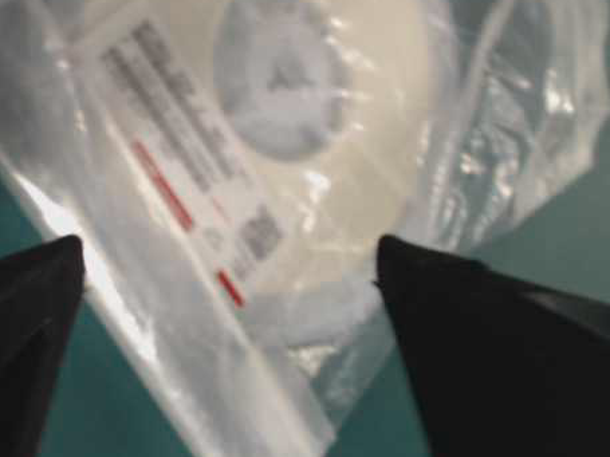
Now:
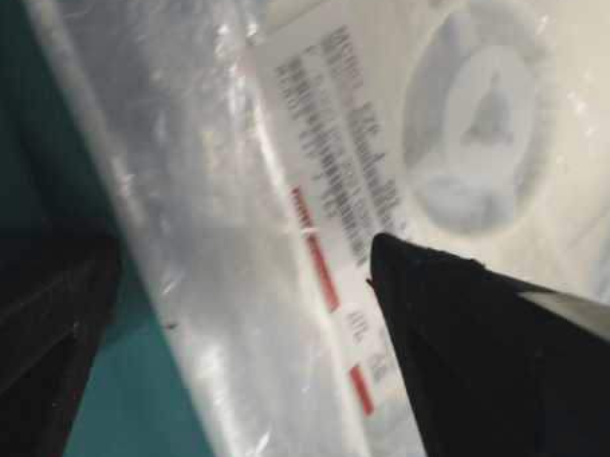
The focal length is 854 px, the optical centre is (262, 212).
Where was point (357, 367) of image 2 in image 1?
[223, 271]
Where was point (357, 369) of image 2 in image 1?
[223, 272]
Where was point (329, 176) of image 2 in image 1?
[162, 130]
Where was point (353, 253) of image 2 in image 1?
[196, 183]
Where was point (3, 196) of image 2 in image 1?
out of view
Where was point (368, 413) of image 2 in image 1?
[239, 305]
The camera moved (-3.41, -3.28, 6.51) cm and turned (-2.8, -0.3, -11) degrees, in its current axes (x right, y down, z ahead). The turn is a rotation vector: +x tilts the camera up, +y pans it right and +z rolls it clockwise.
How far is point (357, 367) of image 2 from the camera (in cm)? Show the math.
Match in image 1: (223, 271)
Lens distortion: small
Without the rotation = (223, 271) rotated by (2.8, 0.3, 11) degrees = (221, 221)
Parallax in y = 221 - 367 = -146 px
Pixels from centre = 221 - 212 = 9 px
Depth = (focal length × move down - pixels from centre × move ahead) / parallax = (854 × (-3.28) - 9 × 6.51) / (-146) = (-2801.12 - 58.59) / (-146) = -2859.71 / (-146) = 19.6 cm
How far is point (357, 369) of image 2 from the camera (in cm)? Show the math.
Match in image 1: (223, 272)
Lens distortion: small
Without the rotation = (223, 272) rotated by (2.8, 0.3, 11) degrees = (221, 222)
Parallax in y = 222 - 369 = -147 px
Pixels from centre = 222 - 212 = 10 px
Depth = (focal length × move down - pixels from centre × move ahead) / parallax = (854 × (-3.28) - 10 × 6.51) / (-147) = (-2801.12 - 65.1) / (-147) = -2866.22 / (-147) = 19.5 cm
